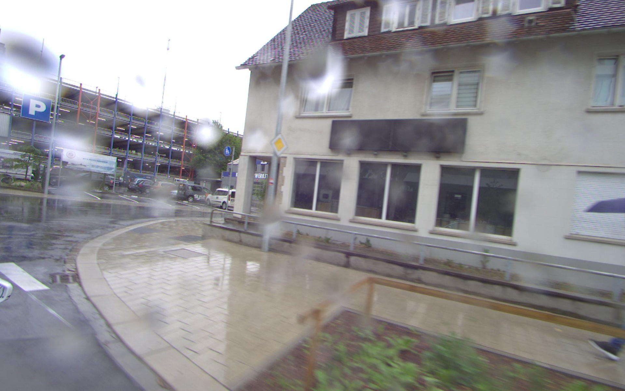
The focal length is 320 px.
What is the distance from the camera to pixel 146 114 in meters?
59.9

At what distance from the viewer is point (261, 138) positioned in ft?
43.6

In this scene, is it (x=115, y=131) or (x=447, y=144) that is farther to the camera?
(x=115, y=131)

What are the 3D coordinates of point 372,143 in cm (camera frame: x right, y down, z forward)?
(201, -198, 1094)

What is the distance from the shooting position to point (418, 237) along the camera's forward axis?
10266 mm

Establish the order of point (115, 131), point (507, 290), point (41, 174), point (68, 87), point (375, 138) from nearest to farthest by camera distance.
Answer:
point (507, 290), point (375, 138), point (41, 174), point (68, 87), point (115, 131)

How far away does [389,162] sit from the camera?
35.4 feet

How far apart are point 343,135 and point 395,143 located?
6.27ft

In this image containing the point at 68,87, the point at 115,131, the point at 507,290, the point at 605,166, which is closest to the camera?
the point at 507,290

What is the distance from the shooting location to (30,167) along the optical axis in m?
21.6

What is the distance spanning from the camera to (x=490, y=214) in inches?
374

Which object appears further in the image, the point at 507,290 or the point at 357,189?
the point at 357,189

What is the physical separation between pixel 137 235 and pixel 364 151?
747cm

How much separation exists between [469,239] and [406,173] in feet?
9.07

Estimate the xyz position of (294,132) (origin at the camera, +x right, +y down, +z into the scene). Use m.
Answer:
(-0.75, -2.70, 12.57)

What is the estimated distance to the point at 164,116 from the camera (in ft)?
206

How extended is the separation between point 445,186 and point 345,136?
375 centimetres

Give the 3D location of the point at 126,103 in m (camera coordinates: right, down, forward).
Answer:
(-33.45, -17.26, 57.40)

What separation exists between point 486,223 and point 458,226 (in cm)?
76

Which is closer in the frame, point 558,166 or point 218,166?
point 558,166

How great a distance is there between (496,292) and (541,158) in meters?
5.12

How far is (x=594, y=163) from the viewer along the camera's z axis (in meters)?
8.35

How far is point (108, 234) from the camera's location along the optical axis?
8786 millimetres
